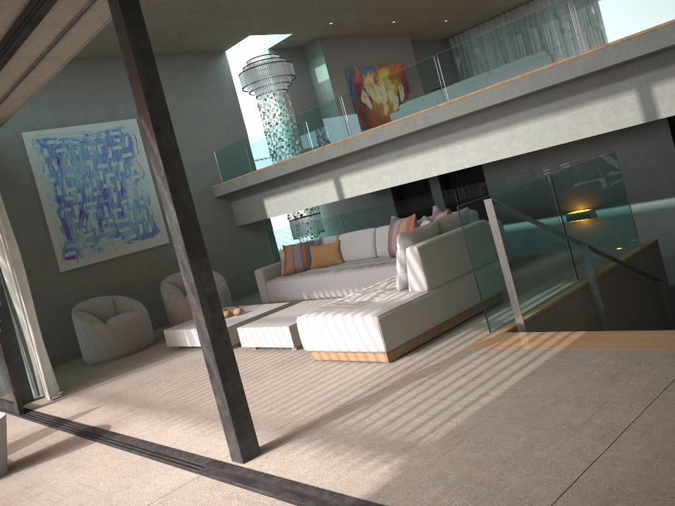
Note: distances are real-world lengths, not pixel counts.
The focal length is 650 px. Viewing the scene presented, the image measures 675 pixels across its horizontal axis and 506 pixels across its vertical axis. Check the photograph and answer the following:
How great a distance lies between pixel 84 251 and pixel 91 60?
2.97 meters

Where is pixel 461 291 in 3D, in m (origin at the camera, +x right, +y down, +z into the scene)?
(1.01, 0.31, 5.32)

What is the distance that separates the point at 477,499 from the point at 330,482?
79 centimetres

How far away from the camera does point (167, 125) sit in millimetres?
3545

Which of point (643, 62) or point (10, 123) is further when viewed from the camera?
point (10, 123)

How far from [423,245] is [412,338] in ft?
2.41

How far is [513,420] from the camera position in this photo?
3.24 meters

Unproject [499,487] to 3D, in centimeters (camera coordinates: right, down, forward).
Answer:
(65, 93, 265)

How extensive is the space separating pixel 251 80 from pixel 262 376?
700cm

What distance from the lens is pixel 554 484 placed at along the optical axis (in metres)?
2.56

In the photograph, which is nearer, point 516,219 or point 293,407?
point 293,407

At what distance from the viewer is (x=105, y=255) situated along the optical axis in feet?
31.8

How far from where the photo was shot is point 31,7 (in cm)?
397

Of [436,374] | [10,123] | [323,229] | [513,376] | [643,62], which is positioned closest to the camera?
[513,376]

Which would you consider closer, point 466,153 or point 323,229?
point 466,153

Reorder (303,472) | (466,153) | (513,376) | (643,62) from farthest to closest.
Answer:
(466,153) > (643,62) > (513,376) > (303,472)

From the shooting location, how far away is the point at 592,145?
26.0ft

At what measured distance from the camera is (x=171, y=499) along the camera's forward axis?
351 centimetres

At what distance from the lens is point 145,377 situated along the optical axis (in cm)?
671

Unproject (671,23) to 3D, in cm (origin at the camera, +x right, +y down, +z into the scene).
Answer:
(275, -188, 513)

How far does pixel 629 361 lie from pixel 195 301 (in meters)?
2.40

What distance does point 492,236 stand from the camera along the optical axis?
502 cm

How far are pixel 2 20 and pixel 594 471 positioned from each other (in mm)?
4258
